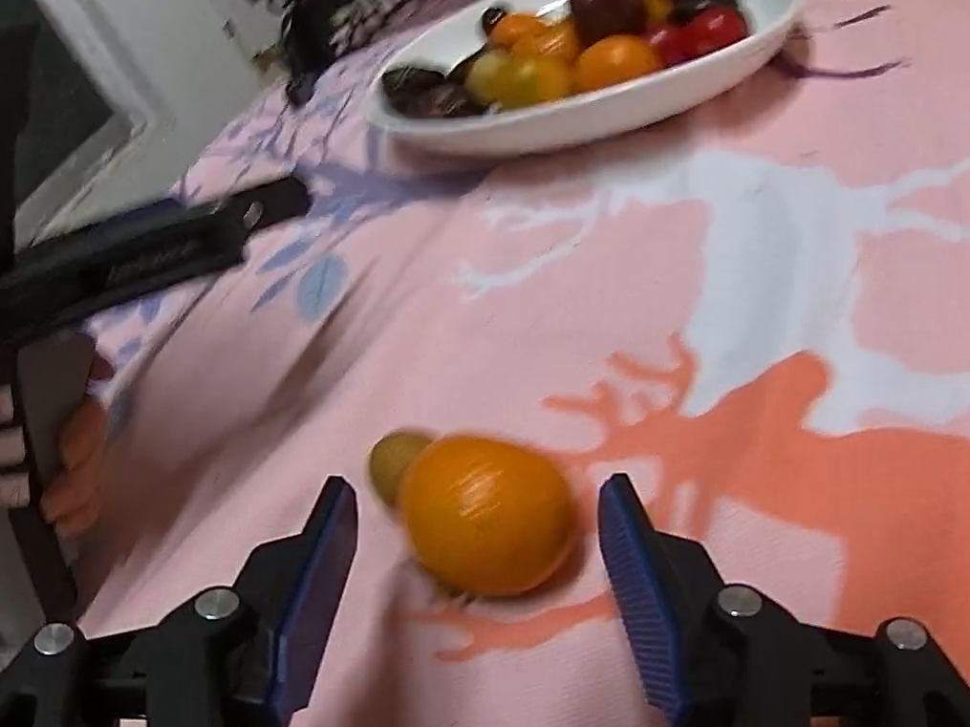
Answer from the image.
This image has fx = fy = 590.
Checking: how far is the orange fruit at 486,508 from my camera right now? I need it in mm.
118 mm
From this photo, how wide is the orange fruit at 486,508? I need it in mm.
40 mm
